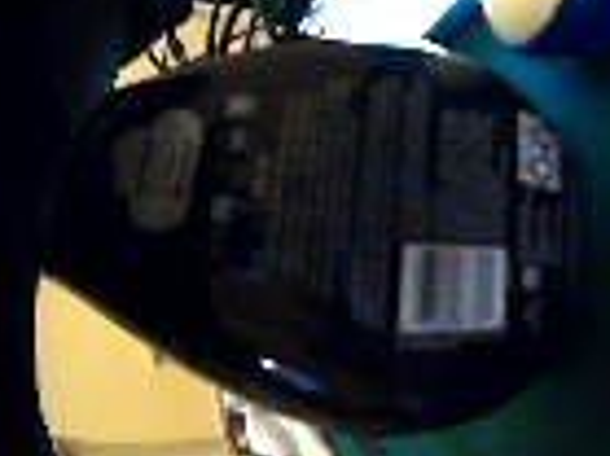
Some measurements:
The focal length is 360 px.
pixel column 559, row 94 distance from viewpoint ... 12.9 cm.
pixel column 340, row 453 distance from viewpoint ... 34.1 cm.
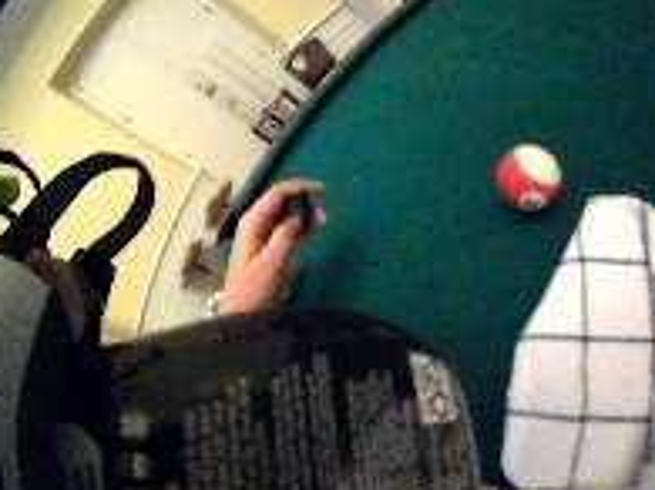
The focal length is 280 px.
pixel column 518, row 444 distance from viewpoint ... 12.6 cm.
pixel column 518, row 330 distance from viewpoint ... 17.8 cm.
